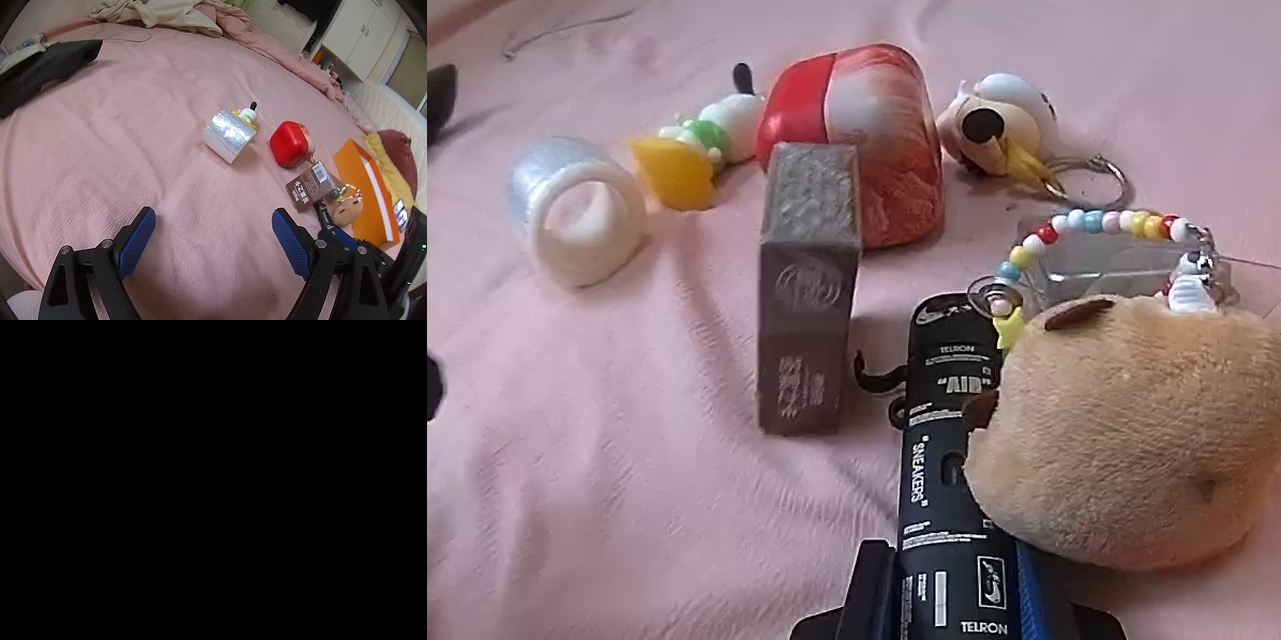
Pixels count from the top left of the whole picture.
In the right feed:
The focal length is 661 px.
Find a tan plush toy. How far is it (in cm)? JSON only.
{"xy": [1139, 429], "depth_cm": 8.7}
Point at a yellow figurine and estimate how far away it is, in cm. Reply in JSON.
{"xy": [690, 146], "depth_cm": 20.9}
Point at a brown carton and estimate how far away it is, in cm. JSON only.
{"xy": [807, 294], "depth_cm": 12.3}
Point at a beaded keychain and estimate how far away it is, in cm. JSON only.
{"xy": [1103, 227], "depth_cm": 12.7}
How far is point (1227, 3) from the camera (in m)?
0.341
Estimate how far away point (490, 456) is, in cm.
14.7
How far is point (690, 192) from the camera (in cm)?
21.3
